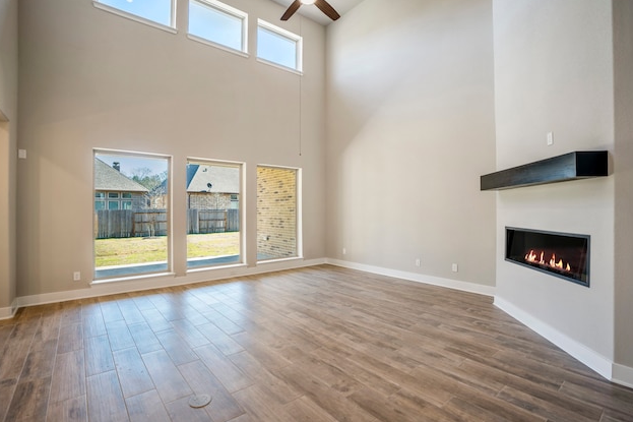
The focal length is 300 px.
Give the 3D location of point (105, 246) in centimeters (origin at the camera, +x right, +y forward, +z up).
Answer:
(-333, 478, -56)

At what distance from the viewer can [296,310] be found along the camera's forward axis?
153 inches

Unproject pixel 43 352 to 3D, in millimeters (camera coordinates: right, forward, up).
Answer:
(-2492, 2776, -1288)

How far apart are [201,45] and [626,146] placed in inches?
240

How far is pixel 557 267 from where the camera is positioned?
2.96 meters

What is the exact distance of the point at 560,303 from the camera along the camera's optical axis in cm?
284

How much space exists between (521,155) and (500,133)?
63 cm

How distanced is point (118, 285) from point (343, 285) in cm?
360

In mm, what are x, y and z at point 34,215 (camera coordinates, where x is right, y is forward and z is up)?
(-3876, 4174, -55)

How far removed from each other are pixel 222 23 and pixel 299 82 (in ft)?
6.27

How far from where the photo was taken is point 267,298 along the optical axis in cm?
442

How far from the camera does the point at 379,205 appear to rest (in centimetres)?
609

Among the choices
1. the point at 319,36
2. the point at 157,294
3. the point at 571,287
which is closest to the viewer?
the point at 571,287

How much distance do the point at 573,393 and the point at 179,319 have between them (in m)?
3.74

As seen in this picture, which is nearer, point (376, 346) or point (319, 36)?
point (376, 346)

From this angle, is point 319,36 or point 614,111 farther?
point 319,36

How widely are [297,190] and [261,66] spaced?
8.98 feet

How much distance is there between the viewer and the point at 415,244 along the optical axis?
5.43 m

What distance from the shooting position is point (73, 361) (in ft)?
8.57

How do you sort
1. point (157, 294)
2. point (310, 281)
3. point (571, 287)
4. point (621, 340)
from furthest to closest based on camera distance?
point (310, 281)
point (157, 294)
point (571, 287)
point (621, 340)

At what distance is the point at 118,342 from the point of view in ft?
9.84

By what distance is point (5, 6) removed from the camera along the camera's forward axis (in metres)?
3.50

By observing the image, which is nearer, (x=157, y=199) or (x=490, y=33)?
(x=490, y=33)
